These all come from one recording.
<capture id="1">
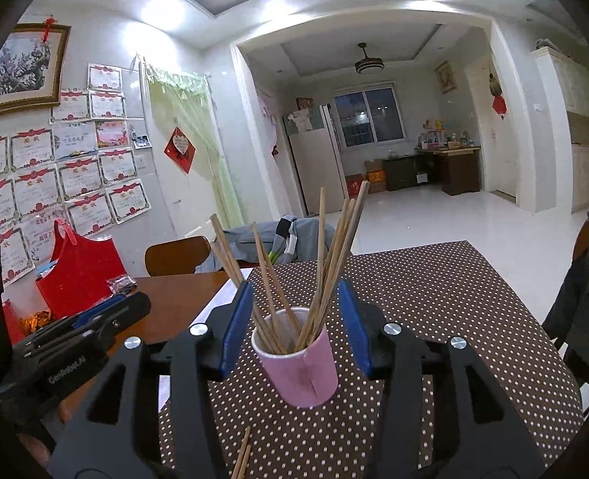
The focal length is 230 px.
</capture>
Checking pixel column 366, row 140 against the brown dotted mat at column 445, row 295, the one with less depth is the brown dotted mat at column 445, row 295.
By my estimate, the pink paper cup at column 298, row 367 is 0.201 m from the camera.
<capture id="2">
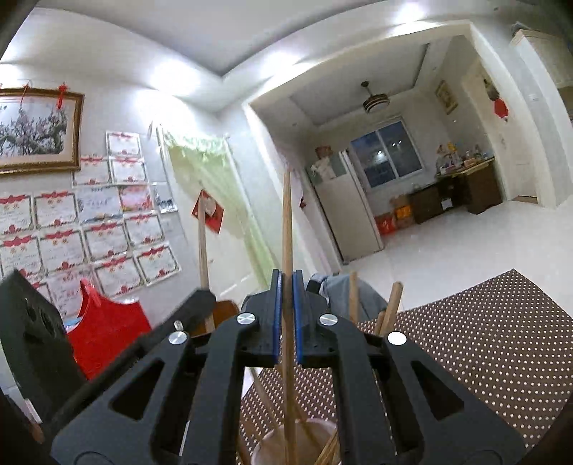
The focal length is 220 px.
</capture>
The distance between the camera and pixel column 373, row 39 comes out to 1.609 m.
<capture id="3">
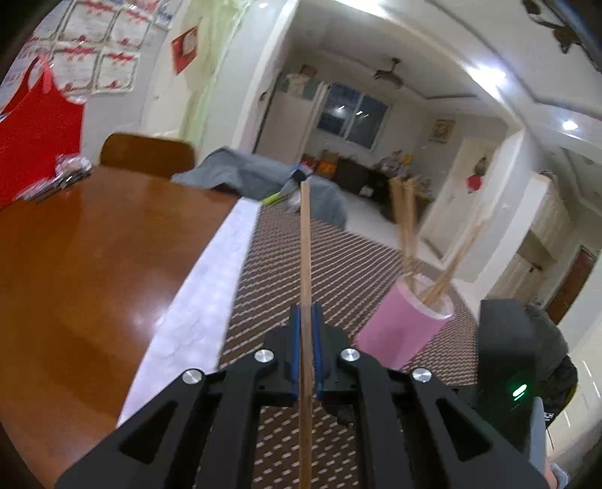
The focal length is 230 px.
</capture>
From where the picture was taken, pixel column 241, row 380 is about 0.064 m away.
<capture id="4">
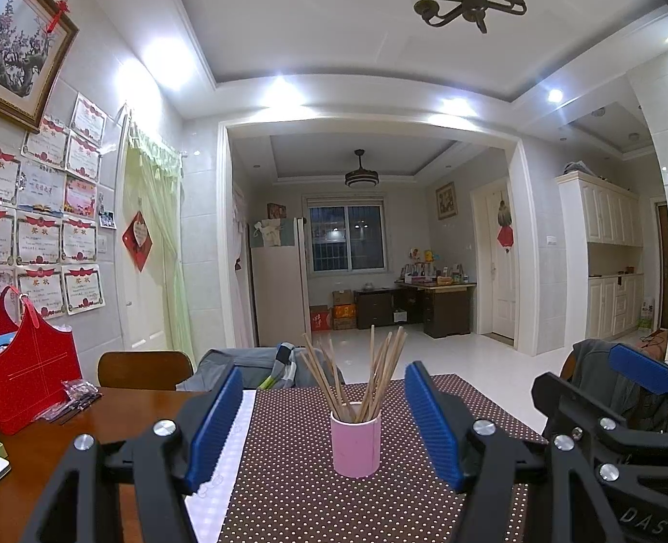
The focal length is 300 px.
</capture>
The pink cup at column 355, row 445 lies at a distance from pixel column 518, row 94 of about 3.139 m.
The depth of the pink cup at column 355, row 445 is 0.391 m.
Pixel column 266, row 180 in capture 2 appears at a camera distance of 2.232 m.
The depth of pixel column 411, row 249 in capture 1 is 0.522 m.
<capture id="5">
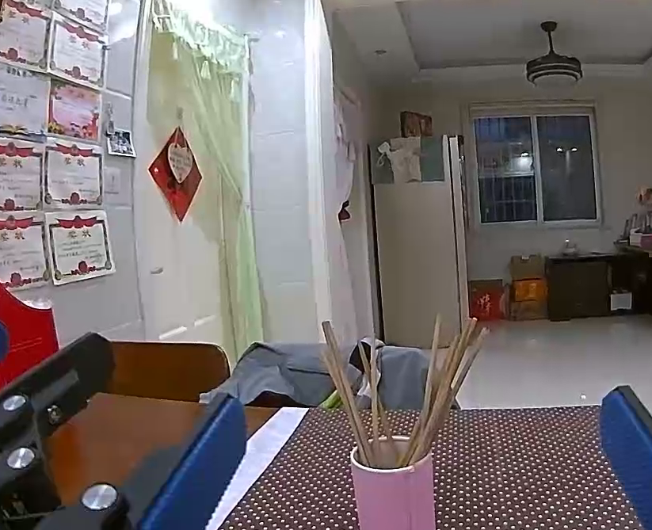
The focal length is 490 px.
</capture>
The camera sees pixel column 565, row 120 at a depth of 4.538 m.
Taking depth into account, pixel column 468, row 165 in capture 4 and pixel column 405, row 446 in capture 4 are 4.306 m apart.
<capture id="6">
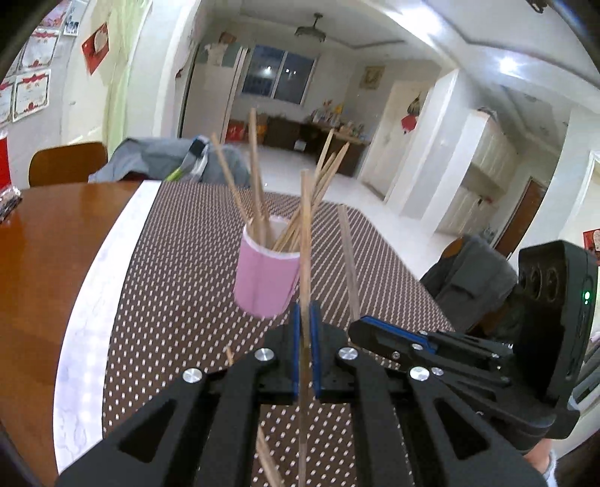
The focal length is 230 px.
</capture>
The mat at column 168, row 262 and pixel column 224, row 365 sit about 0.184 m from each other.
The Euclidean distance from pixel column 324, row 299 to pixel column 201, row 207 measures 0.322 m.
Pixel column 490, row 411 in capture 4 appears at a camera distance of 0.552 m.
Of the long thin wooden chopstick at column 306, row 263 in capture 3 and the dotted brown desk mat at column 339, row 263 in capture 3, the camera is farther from the dotted brown desk mat.
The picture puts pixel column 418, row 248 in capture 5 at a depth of 3.940 m.
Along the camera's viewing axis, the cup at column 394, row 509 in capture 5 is 0.422 m out.
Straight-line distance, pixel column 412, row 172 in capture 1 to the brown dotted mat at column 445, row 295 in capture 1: 4.410 m.
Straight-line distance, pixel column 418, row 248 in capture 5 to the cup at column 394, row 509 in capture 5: 3.605 m.
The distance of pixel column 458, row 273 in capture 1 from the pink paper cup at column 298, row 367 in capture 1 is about 0.373 m.
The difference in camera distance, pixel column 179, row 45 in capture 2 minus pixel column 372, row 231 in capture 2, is -2.168 m.
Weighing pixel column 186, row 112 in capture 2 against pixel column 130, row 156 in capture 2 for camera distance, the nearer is pixel column 130, row 156 in capture 2.
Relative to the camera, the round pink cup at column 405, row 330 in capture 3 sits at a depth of 0.220 m.
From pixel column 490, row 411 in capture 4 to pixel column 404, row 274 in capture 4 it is 4.776 m.
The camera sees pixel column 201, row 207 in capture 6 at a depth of 0.459 m.
